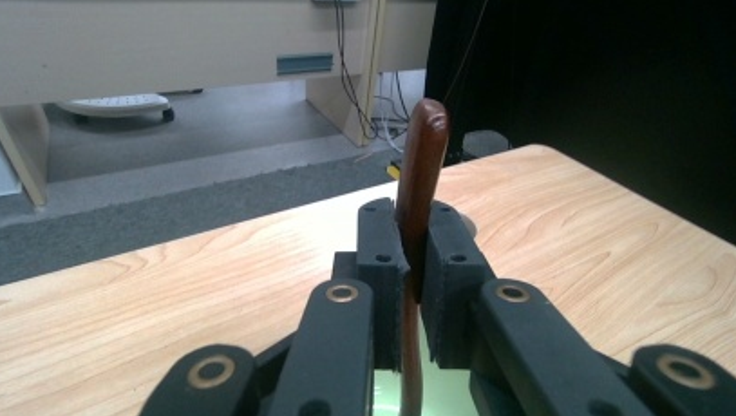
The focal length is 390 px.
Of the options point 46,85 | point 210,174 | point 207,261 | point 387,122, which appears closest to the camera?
point 207,261

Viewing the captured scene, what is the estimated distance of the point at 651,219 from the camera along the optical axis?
41.8cm

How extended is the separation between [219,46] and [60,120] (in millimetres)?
934

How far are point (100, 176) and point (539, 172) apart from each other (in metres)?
1.44

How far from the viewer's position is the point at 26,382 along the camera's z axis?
21.5 centimetres

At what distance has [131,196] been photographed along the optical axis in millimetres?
1283

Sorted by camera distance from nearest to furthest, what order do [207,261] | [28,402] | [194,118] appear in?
[28,402] < [207,261] < [194,118]

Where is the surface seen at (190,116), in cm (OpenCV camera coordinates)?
(-80.5, -41.5, 176.9)

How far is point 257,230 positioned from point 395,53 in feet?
4.58

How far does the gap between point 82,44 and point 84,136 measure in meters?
0.65

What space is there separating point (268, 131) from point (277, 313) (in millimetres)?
1587

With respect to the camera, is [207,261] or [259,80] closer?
[207,261]

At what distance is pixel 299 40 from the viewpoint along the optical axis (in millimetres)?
1328

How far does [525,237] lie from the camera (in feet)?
1.21

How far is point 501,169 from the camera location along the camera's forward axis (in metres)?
0.47

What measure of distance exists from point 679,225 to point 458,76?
1.04 meters

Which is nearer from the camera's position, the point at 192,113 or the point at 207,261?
the point at 207,261

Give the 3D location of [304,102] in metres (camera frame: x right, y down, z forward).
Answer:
(-0.332, -0.554, 2.054)

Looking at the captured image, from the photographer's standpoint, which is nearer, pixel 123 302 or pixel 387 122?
pixel 123 302

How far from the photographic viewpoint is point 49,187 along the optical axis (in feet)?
4.19

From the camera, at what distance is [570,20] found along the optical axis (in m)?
1.24

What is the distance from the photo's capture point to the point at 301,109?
1.97 metres

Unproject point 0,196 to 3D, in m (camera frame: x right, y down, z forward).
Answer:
(-1.069, -0.034, 1.124)
